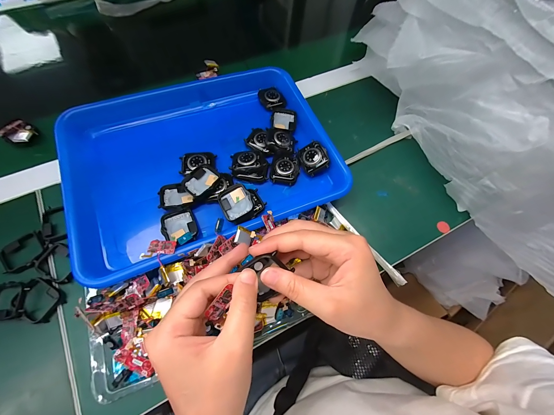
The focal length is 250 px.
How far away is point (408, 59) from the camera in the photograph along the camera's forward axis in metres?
0.323

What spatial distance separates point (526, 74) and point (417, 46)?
0.118 metres

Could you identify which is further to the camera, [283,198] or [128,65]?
[128,65]

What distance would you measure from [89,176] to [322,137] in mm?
298

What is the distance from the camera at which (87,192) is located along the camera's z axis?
292 millimetres

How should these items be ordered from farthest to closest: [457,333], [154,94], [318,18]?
1. [318,18]
2. [154,94]
3. [457,333]

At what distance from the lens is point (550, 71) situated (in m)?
0.247

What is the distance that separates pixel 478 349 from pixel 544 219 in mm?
182

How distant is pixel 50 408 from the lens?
0.238 meters

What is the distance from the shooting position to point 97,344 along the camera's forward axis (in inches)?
9.69

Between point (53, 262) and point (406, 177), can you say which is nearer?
point (53, 262)

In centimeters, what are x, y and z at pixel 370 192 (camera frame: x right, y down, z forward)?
(13.5, -2.2, 35.8)

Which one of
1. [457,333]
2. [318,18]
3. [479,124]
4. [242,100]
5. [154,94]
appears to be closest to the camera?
[457,333]

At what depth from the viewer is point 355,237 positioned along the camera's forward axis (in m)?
0.189

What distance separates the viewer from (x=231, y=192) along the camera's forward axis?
0.303 meters

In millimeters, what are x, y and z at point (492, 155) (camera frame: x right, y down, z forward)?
(260, -63, 300)

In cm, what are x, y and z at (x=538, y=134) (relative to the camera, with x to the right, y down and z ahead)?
(28.5, -7.9, 27.2)

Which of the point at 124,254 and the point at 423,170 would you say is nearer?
the point at 124,254

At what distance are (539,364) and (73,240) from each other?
476 millimetres

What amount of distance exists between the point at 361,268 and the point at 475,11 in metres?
0.318

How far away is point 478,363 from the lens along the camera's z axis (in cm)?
25.6

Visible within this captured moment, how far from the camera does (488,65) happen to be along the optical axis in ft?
0.939

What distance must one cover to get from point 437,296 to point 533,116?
1.877 ft
